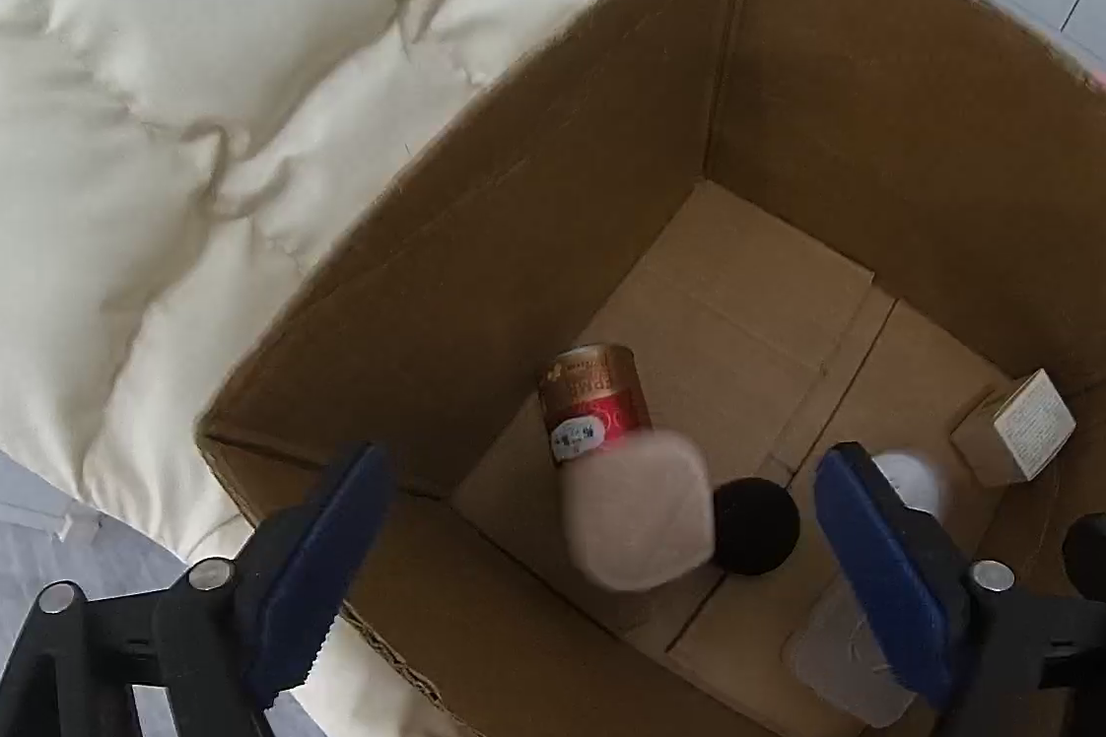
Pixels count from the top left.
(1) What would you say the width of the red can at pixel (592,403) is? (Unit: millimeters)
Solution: 52 millimeters
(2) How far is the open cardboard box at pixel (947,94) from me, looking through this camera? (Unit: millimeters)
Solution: 221 millimeters
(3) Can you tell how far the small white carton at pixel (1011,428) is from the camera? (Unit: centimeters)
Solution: 26.9 centimeters
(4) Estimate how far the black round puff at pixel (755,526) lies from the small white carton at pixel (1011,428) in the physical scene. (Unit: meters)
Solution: 0.154 meters
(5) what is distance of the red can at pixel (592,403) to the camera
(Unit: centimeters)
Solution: 29.0 centimeters
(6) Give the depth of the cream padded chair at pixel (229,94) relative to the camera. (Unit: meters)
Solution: 0.253 meters
